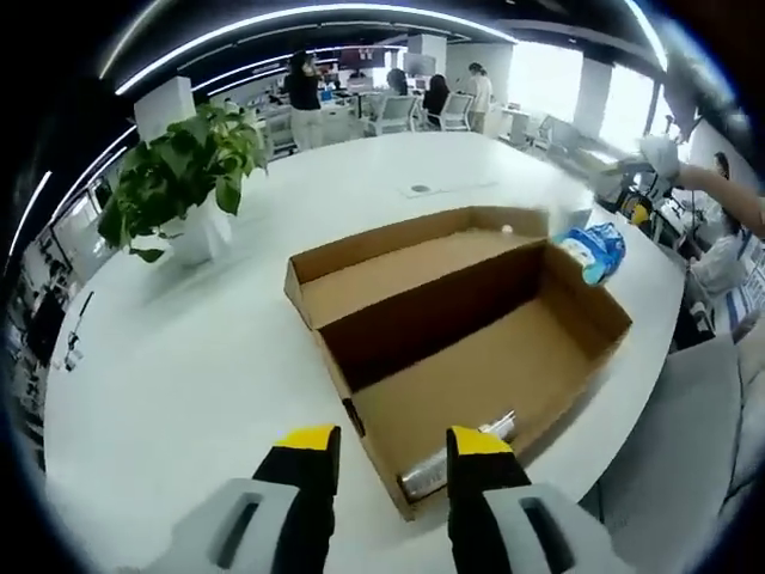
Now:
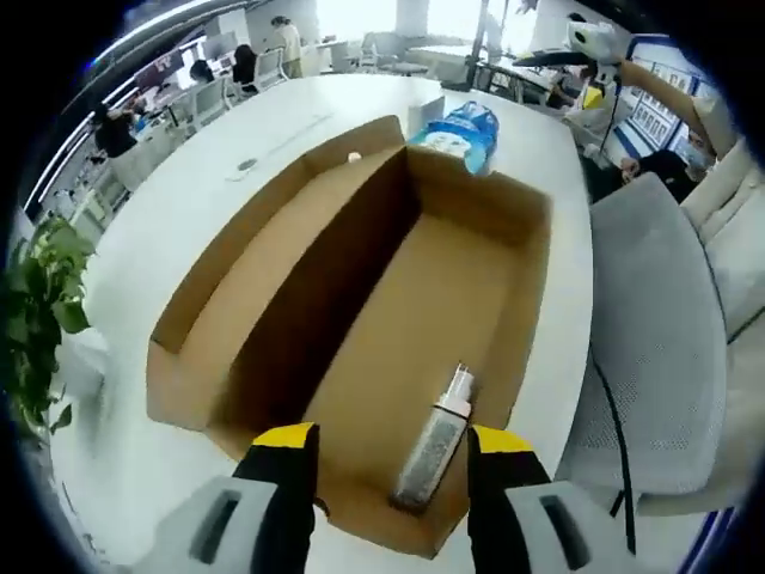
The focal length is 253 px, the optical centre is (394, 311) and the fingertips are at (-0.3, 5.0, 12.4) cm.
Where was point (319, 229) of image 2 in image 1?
[454, 269]
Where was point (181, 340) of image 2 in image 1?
[309, 278]
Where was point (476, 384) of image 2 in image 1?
[513, 432]
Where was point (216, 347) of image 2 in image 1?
[335, 300]
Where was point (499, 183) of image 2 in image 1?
[600, 297]
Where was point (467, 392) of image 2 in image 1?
[504, 433]
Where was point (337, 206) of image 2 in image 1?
[477, 259]
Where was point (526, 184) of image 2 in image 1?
[621, 307]
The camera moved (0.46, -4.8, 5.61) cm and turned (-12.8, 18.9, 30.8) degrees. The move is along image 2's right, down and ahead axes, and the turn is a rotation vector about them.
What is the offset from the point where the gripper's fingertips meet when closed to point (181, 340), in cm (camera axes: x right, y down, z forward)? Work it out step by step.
In image 1: (309, 278)
Lens distortion: too large to triangulate
Estimated depth: about 19.9 cm
Right of the camera: about -23.1 cm
Down from the camera: about 3.0 cm
Offset = (right, down, depth) - fingertips = (-23.1, 3.0, 19.9) - (-0.3, 5.0, 12.4) = (-22.8, -2.0, 7.5) cm
Between the fingers? no
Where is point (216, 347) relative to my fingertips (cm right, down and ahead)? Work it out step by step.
In image 1: (335, 300)
Lens distortion: too large to triangulate
Estimated depth: about 14.8 cm
Right of the camera: about -12.8 cm
Down from the camera: about 2.5 cm
Offset = (right, down, depth) - fingertips = (-12.8, 2.5, 14.8) - (-0.3, 5.0, 12.4) = (-12.5, -2.5, 2.4) cm
Between the fingers? no
